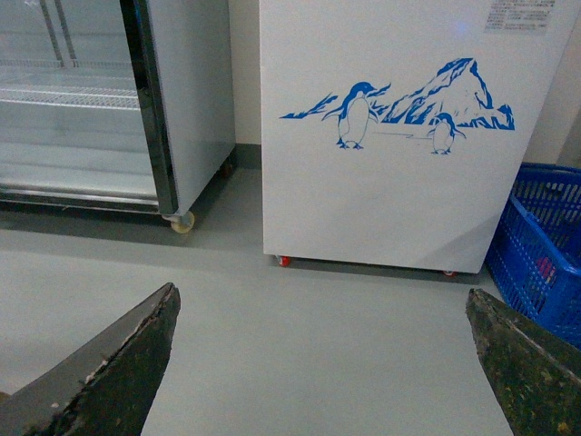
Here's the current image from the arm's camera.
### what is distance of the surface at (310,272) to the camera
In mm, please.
920 millimeters

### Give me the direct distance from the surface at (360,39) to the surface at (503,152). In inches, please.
13.6 inches

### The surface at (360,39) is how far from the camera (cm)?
62.8 centimeters

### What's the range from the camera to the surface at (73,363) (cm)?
6.9 centimeters

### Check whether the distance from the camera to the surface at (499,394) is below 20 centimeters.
Yes

